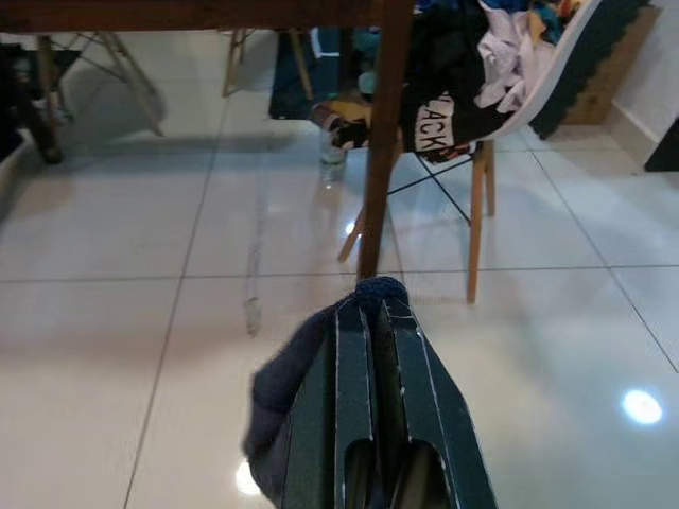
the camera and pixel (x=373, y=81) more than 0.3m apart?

Yes.

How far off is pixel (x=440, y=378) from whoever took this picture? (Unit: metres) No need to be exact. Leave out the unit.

0.08

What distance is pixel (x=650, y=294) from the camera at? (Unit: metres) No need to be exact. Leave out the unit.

1.07

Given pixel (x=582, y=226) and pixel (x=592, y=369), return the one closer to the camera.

pixel (x=592, y=369)

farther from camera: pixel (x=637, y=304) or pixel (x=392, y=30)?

pixel (x=637, y=304)

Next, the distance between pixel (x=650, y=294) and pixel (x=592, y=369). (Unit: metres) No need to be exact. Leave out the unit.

0.30

